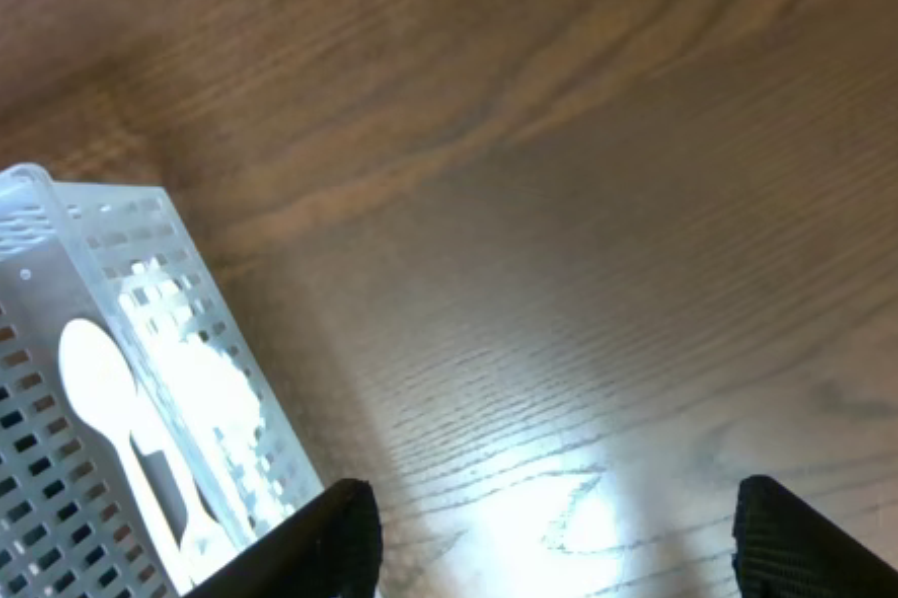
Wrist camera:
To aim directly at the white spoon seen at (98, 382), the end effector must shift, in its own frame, down.
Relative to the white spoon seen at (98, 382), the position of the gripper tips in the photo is lower.
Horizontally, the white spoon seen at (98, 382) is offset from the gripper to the left.
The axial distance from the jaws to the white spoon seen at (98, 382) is 225 millimetres.
